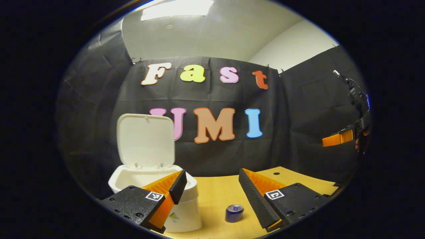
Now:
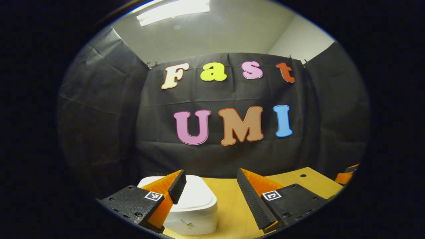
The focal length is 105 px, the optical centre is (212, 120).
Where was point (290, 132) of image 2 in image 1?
[260, 133]
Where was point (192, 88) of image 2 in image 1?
[171, 86]
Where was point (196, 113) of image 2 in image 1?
[171, 110]
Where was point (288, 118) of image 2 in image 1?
[258, 121]
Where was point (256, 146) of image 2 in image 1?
[228, 145]
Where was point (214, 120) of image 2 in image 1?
[189, 118]
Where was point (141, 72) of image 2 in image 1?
[125, 66]
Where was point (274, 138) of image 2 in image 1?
[245, 138]
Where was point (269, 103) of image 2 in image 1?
[241, 106]
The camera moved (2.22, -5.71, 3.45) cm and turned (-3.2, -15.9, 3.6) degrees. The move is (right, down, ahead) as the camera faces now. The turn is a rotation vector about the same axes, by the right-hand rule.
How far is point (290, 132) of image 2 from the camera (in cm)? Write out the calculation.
Match in image 1: (260, 133)
Lens distortion: too large to triangulate
Depth by eye ≈ 64.7 cm
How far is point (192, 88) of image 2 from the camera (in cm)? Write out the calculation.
Match in image 1: (171, 86)
Lens distortion: too large to triangulate
Depth by eye ≈ 84.3 cm
